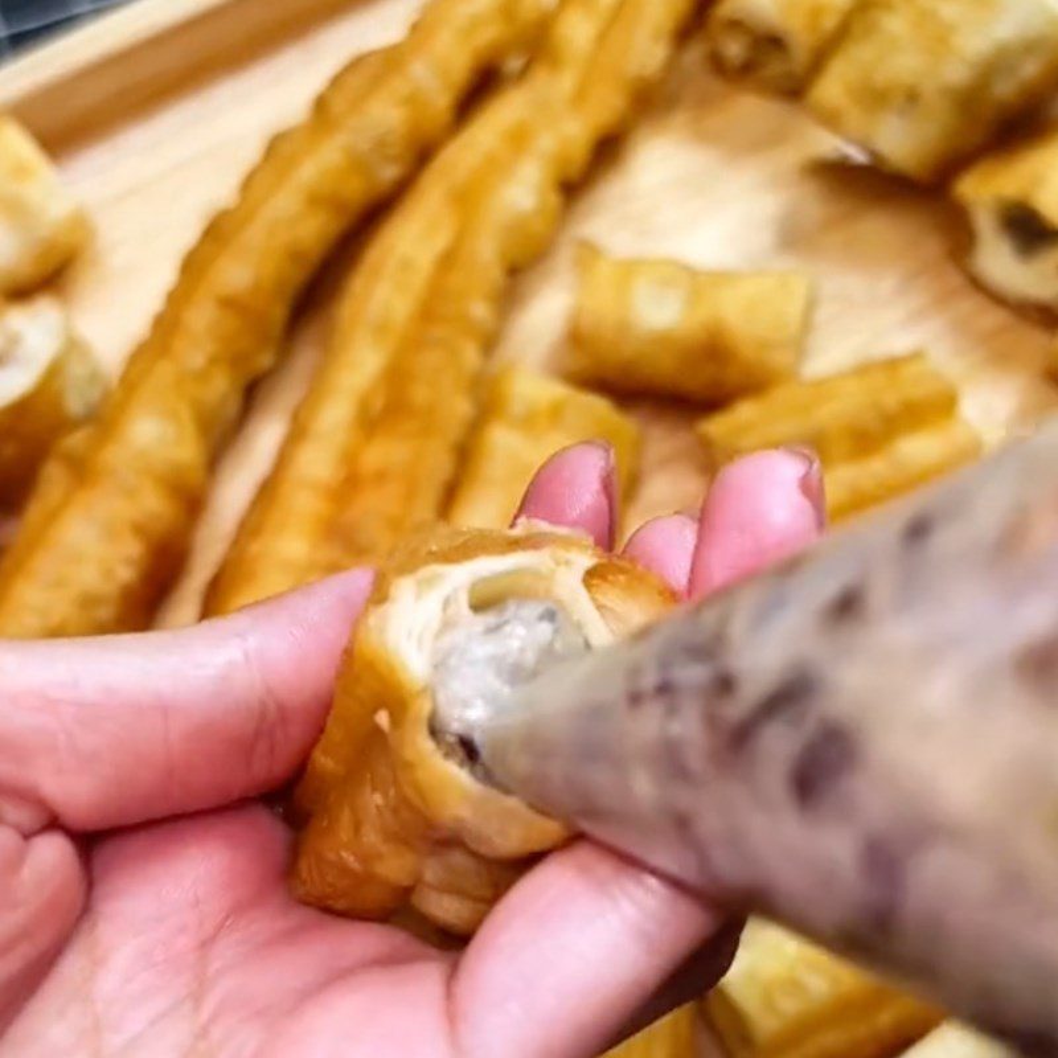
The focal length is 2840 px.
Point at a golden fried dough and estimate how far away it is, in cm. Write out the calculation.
Position in the image: (419, 713)
Opposite edges: (348, 911), (542, 530)
Size in pixels = sqrt((542 - 348)**2 + (911 - 530)**2) = 428 px
Physical size ~ 4.5 cm
Distance = focal length * physical size / size in pixels = 2840 * 4.5 / 428 = 29.9 cm
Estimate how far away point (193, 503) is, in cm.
41.7
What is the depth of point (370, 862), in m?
0.309
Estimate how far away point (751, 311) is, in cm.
42.1
